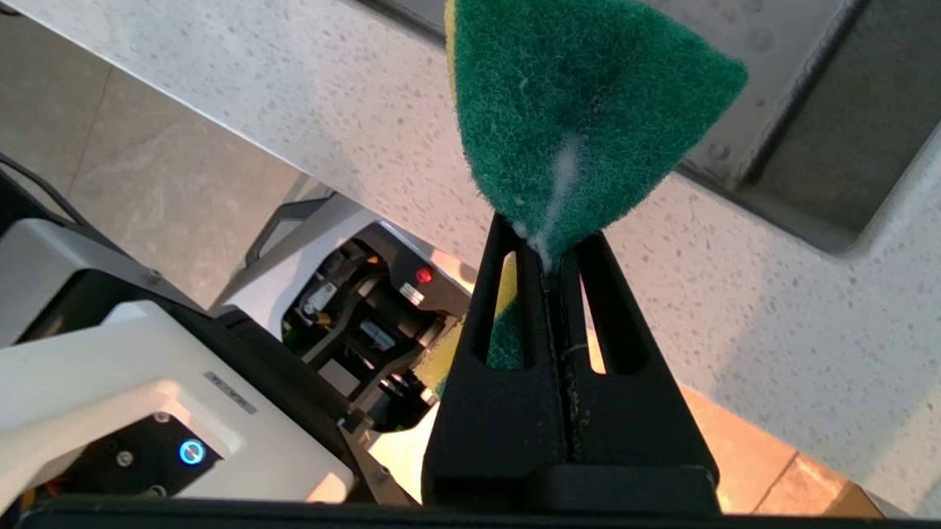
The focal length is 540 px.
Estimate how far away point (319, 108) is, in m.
0.312
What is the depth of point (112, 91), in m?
1.329
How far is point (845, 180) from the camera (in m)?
0.330
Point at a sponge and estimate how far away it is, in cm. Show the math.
Location: (594, 88)
Edges: (471, 170), (639, 3)
Size in pixels = √((639 − 471)² + (170 − 3)²) = 237 px
Physical size ≈ 4.4 cm
Depth = focal length × physical size / size in pixels = 540 × 4.4 / 237 = 10.0 cm
